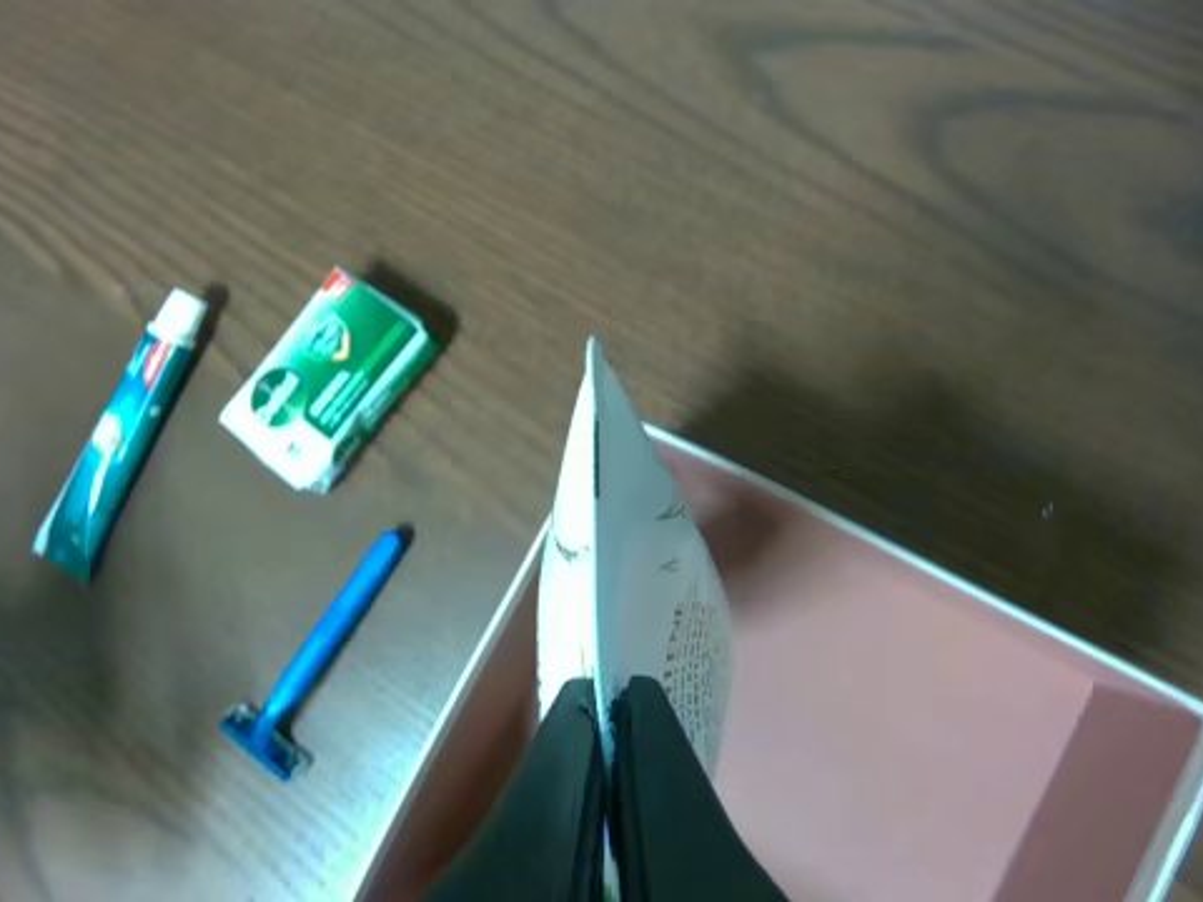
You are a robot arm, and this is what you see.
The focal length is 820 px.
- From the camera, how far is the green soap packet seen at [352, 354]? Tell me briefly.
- Somewhere near 35.0 cm.
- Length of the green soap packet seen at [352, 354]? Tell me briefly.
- 8.9 cm.
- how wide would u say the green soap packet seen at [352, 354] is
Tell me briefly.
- Roughly 5.6 cm.
